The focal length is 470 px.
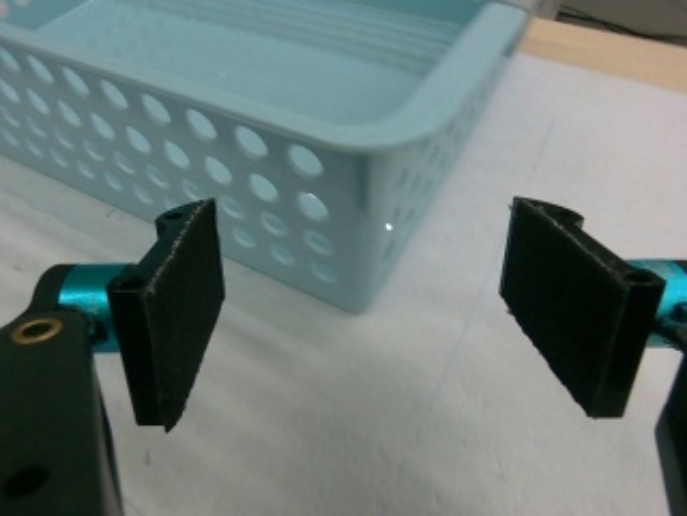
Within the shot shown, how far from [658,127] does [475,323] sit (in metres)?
0.139

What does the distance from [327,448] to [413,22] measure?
24.0cm

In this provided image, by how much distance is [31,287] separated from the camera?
168 millimetres

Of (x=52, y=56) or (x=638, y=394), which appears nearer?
(x=52, y=56)

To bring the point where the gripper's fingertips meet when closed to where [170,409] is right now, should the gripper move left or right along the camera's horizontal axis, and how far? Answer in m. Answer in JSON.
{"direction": "left", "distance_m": 0.033}

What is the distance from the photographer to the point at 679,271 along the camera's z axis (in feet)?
0.275

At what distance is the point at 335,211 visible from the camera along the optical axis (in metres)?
0.119

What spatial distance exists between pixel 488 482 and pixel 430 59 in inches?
8.07

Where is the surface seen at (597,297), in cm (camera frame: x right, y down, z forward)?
(4.2, 0.7, 7.9)

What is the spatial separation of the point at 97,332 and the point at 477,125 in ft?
0.622

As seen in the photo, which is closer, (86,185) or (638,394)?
(638,394)

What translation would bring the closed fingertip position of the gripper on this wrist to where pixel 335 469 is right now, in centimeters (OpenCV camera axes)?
(-0.7, 5.3, 1.8)

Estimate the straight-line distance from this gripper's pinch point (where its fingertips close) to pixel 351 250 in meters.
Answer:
0.020

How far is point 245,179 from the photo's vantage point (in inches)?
4.51

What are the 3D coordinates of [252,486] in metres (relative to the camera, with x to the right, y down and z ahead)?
(-0.025, 0.063, 0.128)

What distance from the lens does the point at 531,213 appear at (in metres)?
0.098

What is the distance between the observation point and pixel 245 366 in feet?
0.489

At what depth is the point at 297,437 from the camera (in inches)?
5.36

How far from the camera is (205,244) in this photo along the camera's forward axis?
9.3cm

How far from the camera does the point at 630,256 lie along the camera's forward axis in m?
0.173

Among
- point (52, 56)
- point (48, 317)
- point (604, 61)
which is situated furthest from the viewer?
point (604, 61)

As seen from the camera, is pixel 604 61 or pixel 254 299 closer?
pixel 254 299

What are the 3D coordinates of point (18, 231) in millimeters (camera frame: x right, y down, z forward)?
(-134, -11, 185)

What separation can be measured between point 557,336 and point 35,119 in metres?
0.183

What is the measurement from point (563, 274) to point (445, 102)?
4.4 centimetres

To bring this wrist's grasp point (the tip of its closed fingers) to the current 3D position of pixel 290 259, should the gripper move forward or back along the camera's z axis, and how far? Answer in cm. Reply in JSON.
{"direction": "forward", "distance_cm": 3.8}

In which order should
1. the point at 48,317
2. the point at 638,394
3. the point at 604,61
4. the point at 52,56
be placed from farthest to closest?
the point at 604,61 → the point at 638,394 → the point at 52,56 → the point at 48,317
